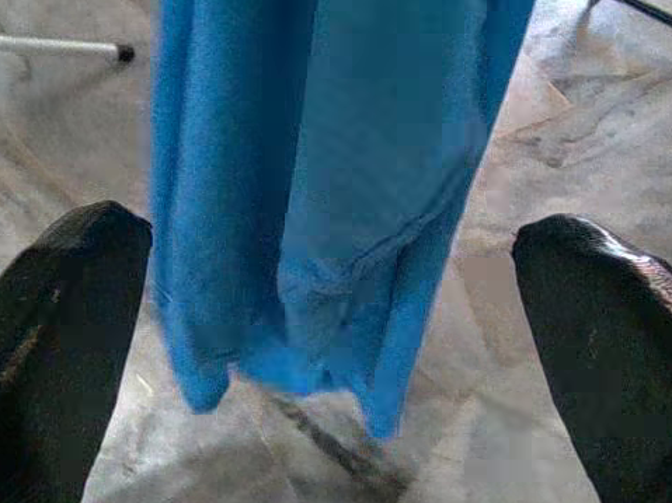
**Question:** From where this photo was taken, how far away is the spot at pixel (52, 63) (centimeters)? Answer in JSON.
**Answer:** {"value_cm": 88.6}

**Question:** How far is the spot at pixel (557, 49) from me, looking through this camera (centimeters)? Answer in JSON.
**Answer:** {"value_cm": 99.8}

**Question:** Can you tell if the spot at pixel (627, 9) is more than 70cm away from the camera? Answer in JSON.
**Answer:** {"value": true}

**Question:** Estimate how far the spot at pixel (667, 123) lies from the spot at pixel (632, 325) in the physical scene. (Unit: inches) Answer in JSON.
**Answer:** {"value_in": 40.7}

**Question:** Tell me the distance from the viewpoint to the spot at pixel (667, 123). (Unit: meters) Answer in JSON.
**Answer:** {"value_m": 0.945}

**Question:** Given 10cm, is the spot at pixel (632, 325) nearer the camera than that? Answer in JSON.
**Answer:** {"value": true}

